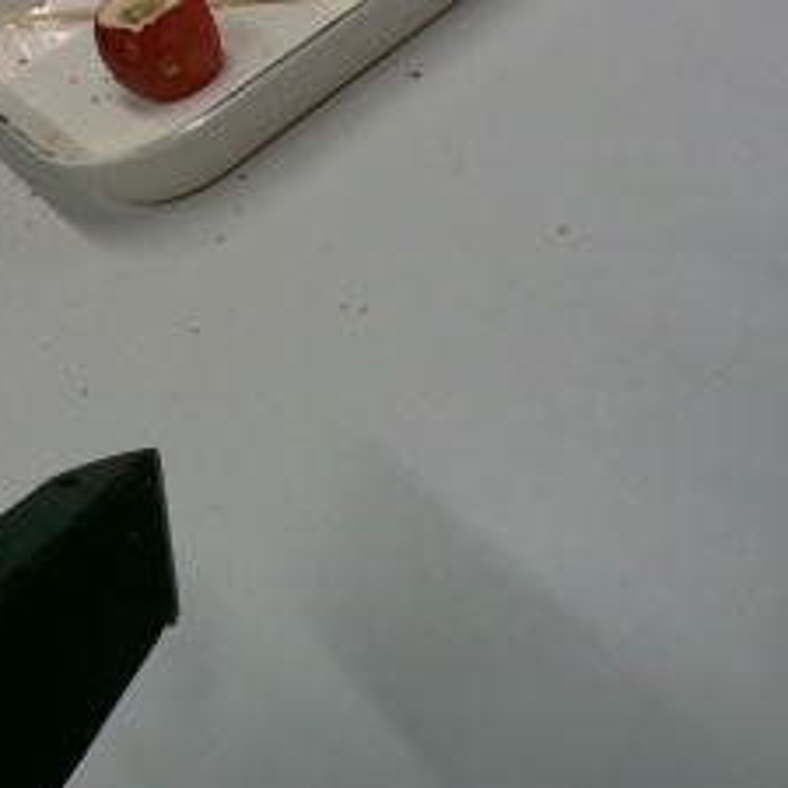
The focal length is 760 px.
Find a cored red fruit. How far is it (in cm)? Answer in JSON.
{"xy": [159, 43], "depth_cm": 19.0}
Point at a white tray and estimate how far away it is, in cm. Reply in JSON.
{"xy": [232, 113], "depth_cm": 17.0}
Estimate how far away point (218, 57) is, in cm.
20.3
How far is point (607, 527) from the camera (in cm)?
11.6
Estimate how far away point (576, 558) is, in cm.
11.5
